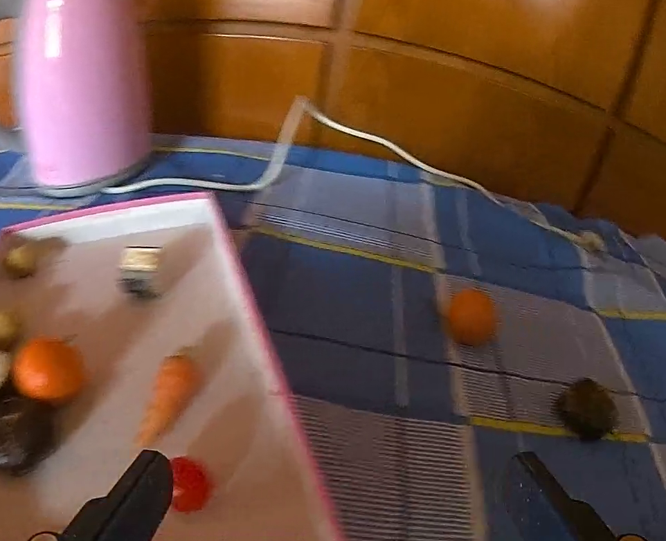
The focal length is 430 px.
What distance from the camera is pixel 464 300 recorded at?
0.293 metres

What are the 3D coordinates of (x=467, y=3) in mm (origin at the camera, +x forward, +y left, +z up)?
(418, -156, 325)

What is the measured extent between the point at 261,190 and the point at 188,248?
12.8cm

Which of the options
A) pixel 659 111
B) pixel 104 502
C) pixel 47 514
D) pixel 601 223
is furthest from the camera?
pixel 601 223

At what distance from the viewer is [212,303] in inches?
10.83

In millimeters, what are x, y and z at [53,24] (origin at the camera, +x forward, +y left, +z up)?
(276, 248, 235)

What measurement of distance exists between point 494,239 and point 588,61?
11.62 inches

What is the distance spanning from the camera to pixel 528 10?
1.343 ft

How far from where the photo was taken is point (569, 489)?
0.668 ft

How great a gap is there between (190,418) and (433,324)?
0.188 meters

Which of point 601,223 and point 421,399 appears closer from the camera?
point 421,399

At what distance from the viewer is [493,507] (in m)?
0.191

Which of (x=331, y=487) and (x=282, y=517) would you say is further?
(x=331, y=487)

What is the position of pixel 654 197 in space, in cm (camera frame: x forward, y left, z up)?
(51.7, -49.4, 13.4)

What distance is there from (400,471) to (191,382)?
120 millimetres

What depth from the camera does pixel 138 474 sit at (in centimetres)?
8.5

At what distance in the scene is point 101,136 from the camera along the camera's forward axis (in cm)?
36.0

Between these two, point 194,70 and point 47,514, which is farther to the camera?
point 194,70

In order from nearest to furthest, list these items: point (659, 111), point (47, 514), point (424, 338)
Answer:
point (47, 514) < point (424, 338) < point (659, 111)

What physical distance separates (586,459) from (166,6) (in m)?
0.637

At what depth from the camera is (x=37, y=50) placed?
28.6 cm

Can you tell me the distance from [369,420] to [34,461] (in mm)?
183

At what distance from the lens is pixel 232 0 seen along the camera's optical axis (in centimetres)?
43.8
